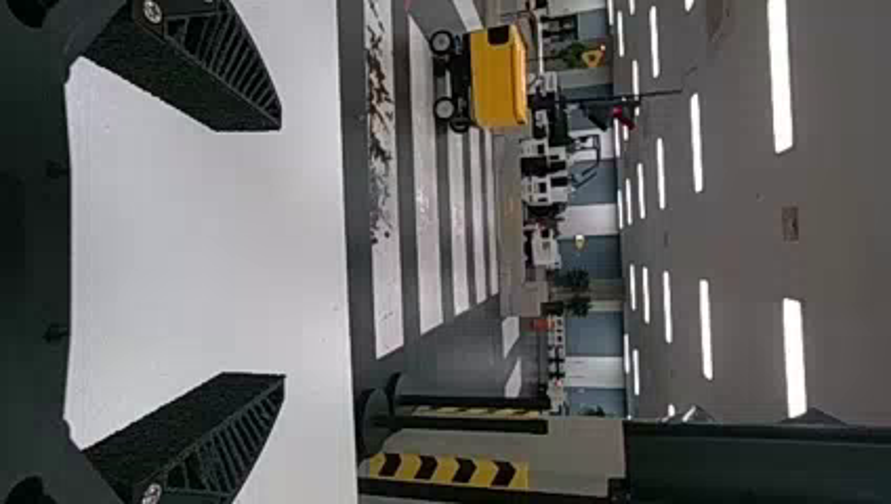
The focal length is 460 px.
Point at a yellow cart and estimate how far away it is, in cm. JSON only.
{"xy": [480, 57], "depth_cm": 355.0}
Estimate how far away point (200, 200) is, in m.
0.36
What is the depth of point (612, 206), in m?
12.52
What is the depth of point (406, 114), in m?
3.04
